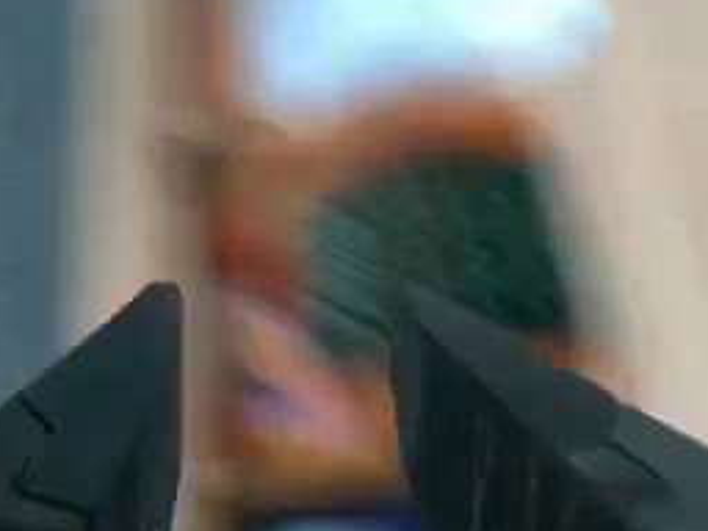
the spot at pixel (156, 377) depth from viewpoint - 8.2cm
the spot at pixel (6, 258) depth from viewpoint - 23.1cm
the spot at pixel (51, 438) depth from viewpoint - 6.8cm
